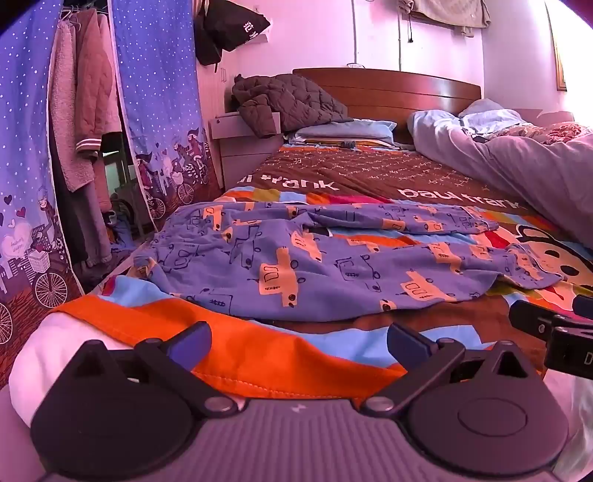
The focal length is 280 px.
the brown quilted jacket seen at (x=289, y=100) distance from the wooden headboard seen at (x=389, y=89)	31.9 inches
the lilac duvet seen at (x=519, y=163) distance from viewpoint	23.5 inches
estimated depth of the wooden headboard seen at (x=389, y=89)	64.7 inches
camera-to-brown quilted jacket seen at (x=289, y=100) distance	55.2 inches
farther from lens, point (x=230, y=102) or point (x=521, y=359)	Point (x=230, y=102)
